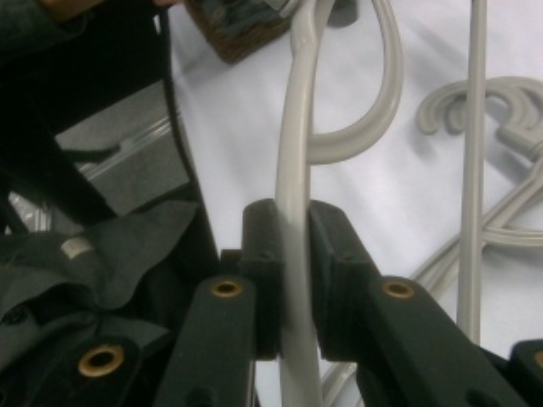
Subtracting the depth of pixel <380, 282> from that of pixel <46, 312> gives 9.0 in.
Subtracting the depth of pixel <357, 175> from that of pixel <165, 187> gives 38.5 in.
Subtracting the depth of pixel <355, 24> from that of pixel <128, 131> gives 43.7 in.
Seen from the camera, pixel <119, 207> lies at a depth of 50.1 in.
In the real scene, pixel <165, 187> and pixel <357, 175> are separated by 42.0 in, point to point.
